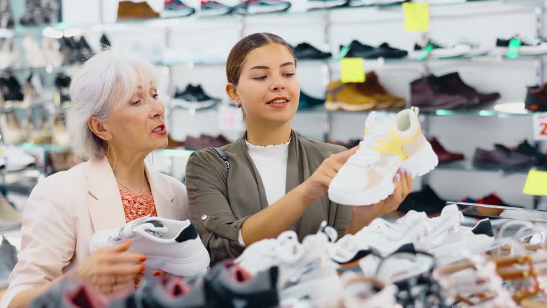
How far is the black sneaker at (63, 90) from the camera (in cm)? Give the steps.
Edges: (62, 71), (61, 105)
Physical size across the view ~ 35.1 cm
Size in pixels = sqrt((62 - 61)**2 + (105 - 71)**2) = 34 px
Focal length ~ 580 px
Depth = focal length * physical size / size in pixels = 580 * 35.1 / 34 = 598.8 cm
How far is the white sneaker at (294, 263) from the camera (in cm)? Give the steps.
Edges: (238, 264), (337, 264)
Physical size across the view ~ 17.6 cm
Size in pixels = 337 - 238 = 99 px
Depth = focal length * physical size / size in pixels = 580 * 17.6 / 99 = 103.1 cm
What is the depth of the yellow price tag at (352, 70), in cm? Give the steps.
Edges: (340, 70), (364, 70)
Physical size across the view ~ 17.7 cm
Size in pixels = 364 - 340 = 24 px
Depth = focal length * physical size / size in pixels = 580 * 17.7 / 24 = 427.8 cm
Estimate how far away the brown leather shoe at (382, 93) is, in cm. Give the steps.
Edges: (365, 73), (403, 108)
Physical size across the view ~ 38.2 cm
Size in pixels = sqrt((403 - 365)**2 + (108 - 73)**2) = 52 px
Depth = focal length * physical size / size in pixels = 580 * 38.2 / 52 = 426.1 cm
